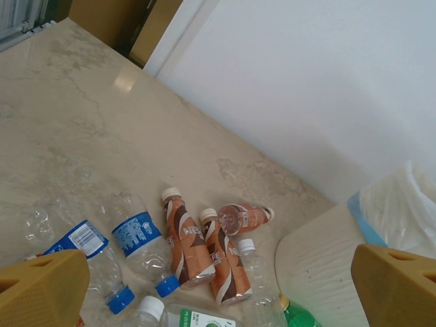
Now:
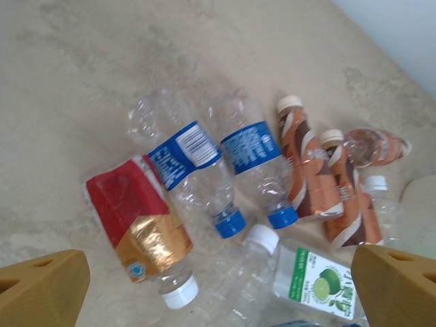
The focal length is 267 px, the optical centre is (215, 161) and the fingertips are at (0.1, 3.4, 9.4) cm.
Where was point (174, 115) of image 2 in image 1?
[67, 218]
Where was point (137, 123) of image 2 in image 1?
[34, 228]
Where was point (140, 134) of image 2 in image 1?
[37, 237]
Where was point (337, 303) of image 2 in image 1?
out of view
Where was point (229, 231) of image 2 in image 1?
[119, 306]
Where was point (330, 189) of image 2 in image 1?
[203, 256]
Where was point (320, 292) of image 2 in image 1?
out of view
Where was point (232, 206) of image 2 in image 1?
[121, 284]
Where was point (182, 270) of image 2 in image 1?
out of view
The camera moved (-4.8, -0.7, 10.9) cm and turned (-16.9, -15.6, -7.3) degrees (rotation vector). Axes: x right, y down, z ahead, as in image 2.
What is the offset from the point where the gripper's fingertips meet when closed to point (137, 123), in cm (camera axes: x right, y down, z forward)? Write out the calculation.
Match in image 1: (34, 228)
Lens distortion: small, but the shift is too small to rely on once the turn is undone
Depth by eye ≈ 24.4 cm
Right of the camera = (x - centre x) · depth / focal length = (137 - 215) · 24.4 / 267 = -7.1 cm
Down from the camera = (y - centre y) · depth / focal length = (123 - 161) · 24.4 / 267 = -3.5 cm
From the fingertips = (right, down, depth) - fingertips = (-7.1, -3.5, 24.4) - (0.1, 3.4, 9.4) = (-7.2, -6.9, 15.0) cm
Would the fingertips close on that exact spot? no
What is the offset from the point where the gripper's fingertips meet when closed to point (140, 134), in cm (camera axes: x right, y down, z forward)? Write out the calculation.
Match in image 1: (37, 237)
Lens distortion: small, but the shift is too small to rely on once the turn is undone
Depth by eye ≈ 24.4 cm
Right of the camera = (x - centre x) · depth / focal length = (140 - 215) · 24.4 / 267 = -6.9 cm
Down from the camera = (y - centre y) · depth / focal length = (134 - 161) · 24.4 / 267 = -2.5 cm
From the fingertips = (right, down, depth) - fingertips = (-6.9, -2.5, 24.4) - (0.1, 3.4, 9.4) = (-7.0, -5.9, 15.0) cm
Would the fingertips close on that exact spot? no
